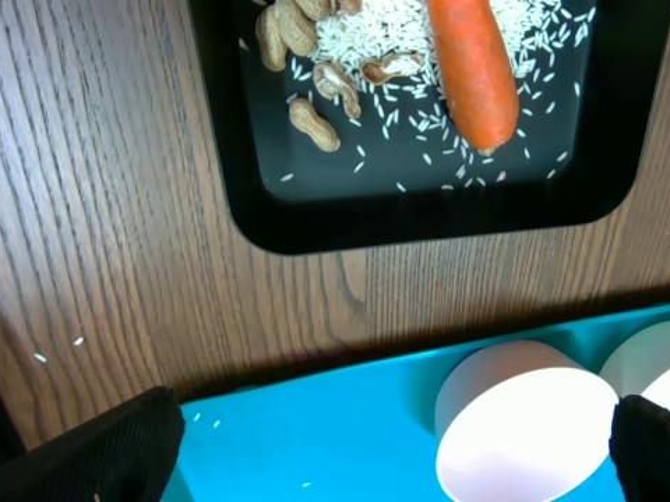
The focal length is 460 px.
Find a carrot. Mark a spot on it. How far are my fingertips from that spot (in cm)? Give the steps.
Where the fingertips would meet: pixel (393, 412), depth ≈ 9.5 cm
Carrot: pixel (475, 64), depth ≈ 18.6 cm
Forward = object depth − fingertip depth = 18.6 − 9.5 = 9.1 cm
Right of the fingertips ≈ 3.3 cm
Down from the fingertips ≈ -11.1 cm
Total distance = √(forward² + right² + down²) = √(9.1² + 3.3² + (-11.1)²) = 14.7 cm
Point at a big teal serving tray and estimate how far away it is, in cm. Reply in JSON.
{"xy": [320, 437], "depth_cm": 30.1}
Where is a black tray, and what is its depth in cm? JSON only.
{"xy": [338, 209], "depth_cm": 22.9}
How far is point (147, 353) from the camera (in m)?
0.251
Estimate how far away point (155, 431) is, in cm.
8.6
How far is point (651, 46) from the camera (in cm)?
19.4
